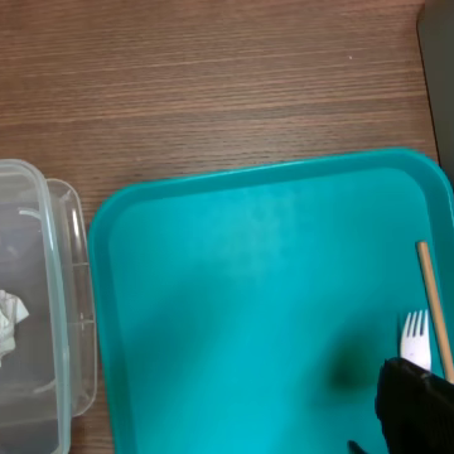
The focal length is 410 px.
the teal tray at <260, 284> horizontal side vs hand = Right.
end effector to the white fork at <414, 348> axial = 18.8cm.
the white fork at <414, 348> horizontal side vs hand = Right.
